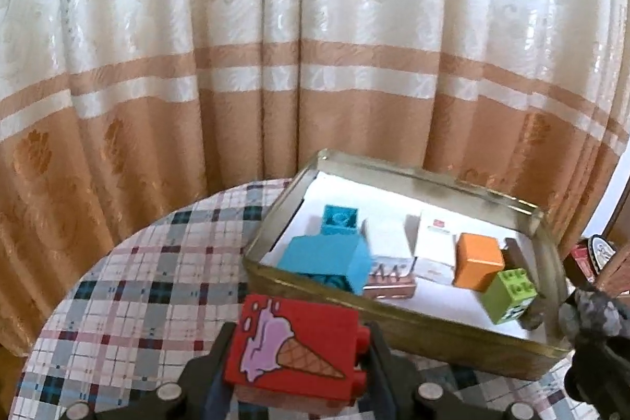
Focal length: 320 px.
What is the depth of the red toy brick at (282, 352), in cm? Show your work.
Actual size ≈ 3.8 cm
Opposite edges: (231, 344), (355, 364)
Size in pixels = sqrt((355 - 231)^2 + (364 - 344)^2) = 126 px
Distance = focal length * actual size / size in pixels = 320 * 3.8 / 126 = 9.7 cm
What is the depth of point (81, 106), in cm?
31.8
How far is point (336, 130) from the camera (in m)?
0.410
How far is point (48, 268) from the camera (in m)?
0.502
